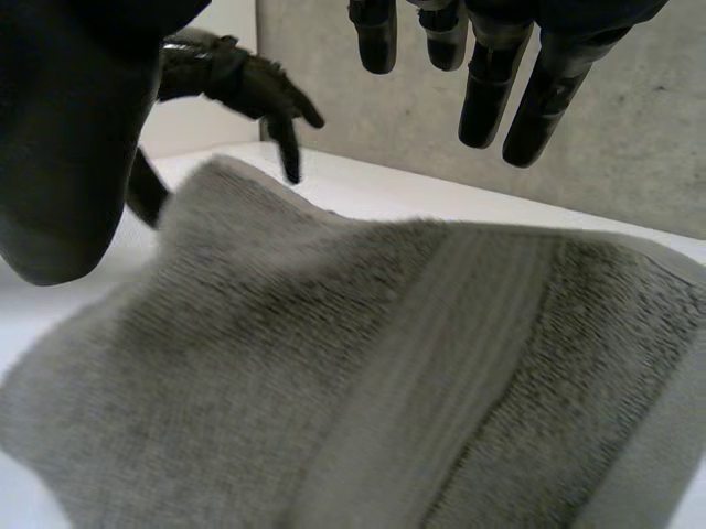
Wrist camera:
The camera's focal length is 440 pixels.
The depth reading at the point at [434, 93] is 68.9 centimetres.
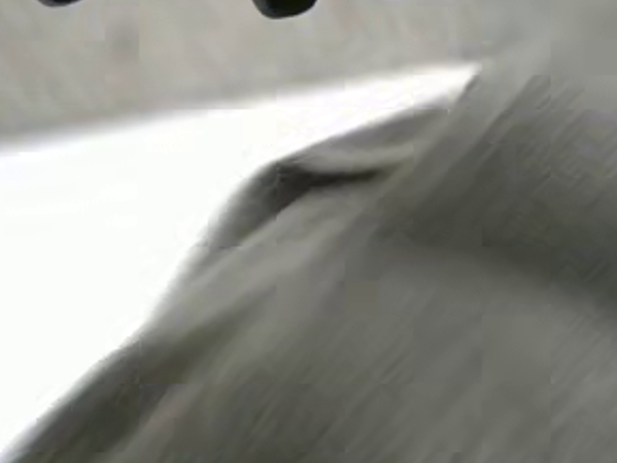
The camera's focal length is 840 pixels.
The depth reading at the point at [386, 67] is 96.2 centimetres.
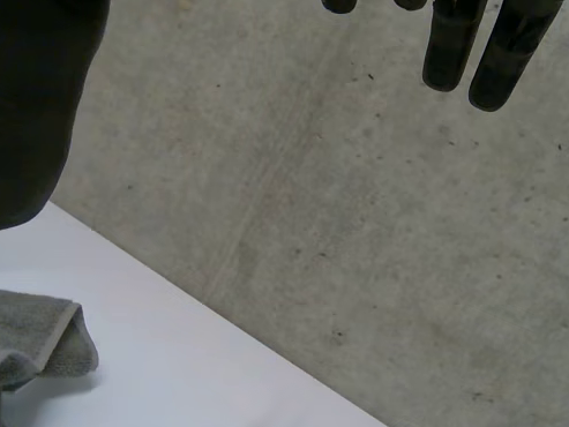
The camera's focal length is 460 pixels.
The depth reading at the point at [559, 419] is 56.5 centimetres.
